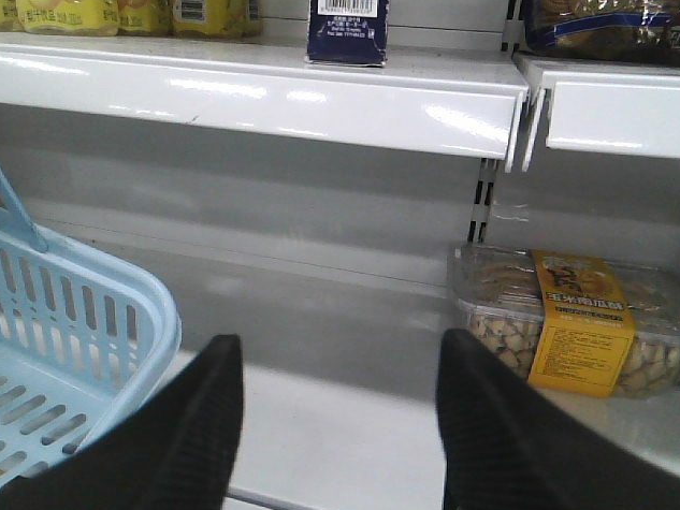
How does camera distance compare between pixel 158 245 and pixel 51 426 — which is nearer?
pixel 51 426

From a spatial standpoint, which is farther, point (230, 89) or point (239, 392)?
point (230, 89)

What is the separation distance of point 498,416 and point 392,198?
0.563m

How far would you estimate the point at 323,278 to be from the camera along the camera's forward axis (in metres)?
0.706

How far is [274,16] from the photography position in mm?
583

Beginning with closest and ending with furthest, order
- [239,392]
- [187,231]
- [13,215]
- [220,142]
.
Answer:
[239,392] < [13,215] < [220,142] < [187,231]

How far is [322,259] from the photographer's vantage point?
0.697 metres

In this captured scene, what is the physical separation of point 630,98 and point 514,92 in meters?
0.047

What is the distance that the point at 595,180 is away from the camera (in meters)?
0.568

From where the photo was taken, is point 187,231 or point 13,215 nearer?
point 13,215

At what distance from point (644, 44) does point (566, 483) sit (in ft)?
1.487

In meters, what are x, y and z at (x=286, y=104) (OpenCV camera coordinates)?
(-0.027, -0.075, 0.264)

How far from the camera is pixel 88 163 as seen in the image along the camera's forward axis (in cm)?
74.1

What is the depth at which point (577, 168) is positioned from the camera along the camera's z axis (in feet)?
1.860

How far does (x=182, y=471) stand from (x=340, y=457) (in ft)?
1.259

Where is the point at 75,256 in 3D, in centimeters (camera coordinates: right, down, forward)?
(-17.5, 0.1, 35.3)

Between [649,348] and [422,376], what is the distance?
0.201 metres

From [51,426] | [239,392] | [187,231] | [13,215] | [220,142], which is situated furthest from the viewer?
[187,231]

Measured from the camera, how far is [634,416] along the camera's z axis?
0.489 meters

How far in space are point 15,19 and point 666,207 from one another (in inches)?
24.63

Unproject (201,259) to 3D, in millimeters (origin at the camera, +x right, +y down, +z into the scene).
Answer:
(-194, 6, 744)

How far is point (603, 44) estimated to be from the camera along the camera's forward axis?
0.424 meters

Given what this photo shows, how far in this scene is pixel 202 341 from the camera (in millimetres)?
572
